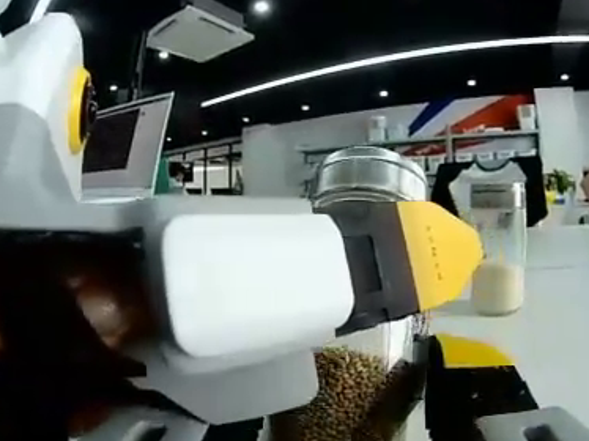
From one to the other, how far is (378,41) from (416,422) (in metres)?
4.351

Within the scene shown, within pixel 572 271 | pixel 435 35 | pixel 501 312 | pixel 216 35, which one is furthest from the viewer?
pixel 435 35

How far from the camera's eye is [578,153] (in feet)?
10.991

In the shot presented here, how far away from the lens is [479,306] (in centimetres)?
26.3

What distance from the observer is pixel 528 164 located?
929 millimetres

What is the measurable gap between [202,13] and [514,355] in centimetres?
315.8

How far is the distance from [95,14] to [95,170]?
43.4cm

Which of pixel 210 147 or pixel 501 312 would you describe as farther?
pixel 210 147

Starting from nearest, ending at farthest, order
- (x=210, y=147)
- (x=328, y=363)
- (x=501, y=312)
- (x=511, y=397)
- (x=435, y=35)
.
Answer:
(x=511, y=397) < (x=328, y=363) < (x=501, y=312) < (x=435, y=35) < (x=210, y=147)

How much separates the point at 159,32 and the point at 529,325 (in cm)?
350.6

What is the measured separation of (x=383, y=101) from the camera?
5344mm

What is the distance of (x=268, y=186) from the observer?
19.316ft

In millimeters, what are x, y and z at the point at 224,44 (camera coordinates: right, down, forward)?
(-795, -1811, 3104)

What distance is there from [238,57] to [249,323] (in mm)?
4732

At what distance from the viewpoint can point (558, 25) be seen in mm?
2437

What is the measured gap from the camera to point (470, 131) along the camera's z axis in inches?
177.13

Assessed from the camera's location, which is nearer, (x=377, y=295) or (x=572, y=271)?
(x=377, y=295)

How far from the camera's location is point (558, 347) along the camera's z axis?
0.557 ft

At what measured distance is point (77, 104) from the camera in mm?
77

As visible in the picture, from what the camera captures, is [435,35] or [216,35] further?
[435,35]

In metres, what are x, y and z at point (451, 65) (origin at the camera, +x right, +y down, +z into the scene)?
(2.269, -2.281, 4.118)

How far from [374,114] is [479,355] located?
5.853 metres

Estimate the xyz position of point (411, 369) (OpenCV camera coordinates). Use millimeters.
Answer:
(36, 49, 95)
